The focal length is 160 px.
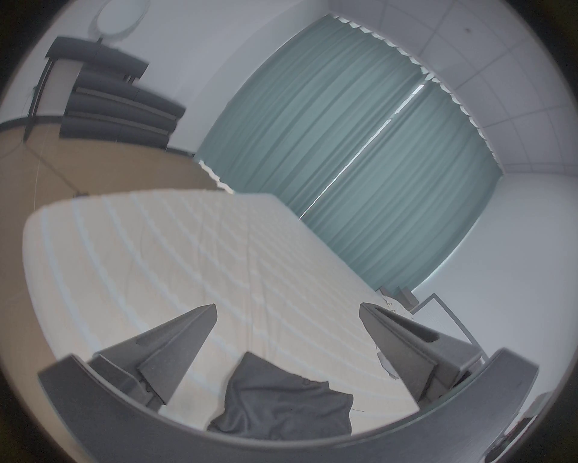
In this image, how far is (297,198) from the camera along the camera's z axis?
65.31 inches

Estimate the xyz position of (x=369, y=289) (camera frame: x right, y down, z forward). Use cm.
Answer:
(75.6, 54.1, 130.2)

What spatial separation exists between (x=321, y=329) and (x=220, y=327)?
0.336 metres

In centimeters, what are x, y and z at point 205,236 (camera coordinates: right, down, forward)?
(-23.6, 1.5, 41.2)

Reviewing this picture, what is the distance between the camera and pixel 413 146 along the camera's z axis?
1.244 meters

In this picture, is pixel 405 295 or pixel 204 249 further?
pixel 405 295

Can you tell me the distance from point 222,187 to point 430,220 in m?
2.486

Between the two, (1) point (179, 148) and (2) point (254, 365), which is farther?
(1) point (179, 148)

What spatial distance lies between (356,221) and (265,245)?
1.273 m

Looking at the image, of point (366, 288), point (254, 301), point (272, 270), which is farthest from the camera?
point (366, 288)

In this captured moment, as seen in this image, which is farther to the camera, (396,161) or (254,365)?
(396,161)

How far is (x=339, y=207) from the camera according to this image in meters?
1.588

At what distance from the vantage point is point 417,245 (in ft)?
4.826

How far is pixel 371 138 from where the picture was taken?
134.3cm

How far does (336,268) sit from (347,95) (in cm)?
175.1

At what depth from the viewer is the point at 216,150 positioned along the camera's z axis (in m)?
1.752

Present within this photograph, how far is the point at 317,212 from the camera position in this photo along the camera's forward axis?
5.405 feet

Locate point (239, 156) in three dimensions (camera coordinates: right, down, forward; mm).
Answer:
(-584, -891, 1704)

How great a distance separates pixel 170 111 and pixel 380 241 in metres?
2.637

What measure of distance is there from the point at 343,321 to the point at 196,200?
2.440 ft

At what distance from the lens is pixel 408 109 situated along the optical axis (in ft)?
3.759

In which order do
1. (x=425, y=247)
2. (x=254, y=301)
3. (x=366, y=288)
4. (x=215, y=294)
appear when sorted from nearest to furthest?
(x=215, y=294) < (x=254, y=301) < (x=366, y=288) < (x=425, y=247)

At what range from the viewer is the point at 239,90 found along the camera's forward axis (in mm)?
1503
